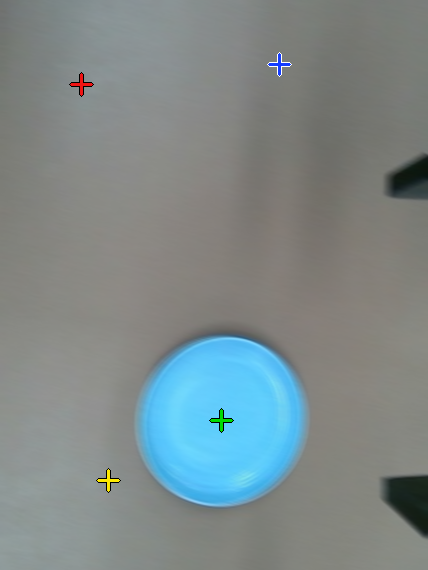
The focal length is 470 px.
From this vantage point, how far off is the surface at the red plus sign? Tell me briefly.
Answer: 56.4 centimetres from the camera.
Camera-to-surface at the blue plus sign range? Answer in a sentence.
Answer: I'd say 60.2 centimetres.
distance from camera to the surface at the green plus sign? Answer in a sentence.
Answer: I'd say 55.9 centimetres.
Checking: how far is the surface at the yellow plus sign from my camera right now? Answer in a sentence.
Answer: I'd estimate 54.4 centimetres.
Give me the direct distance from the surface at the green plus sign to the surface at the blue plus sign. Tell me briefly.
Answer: Estimated: 44.9 centimetres.
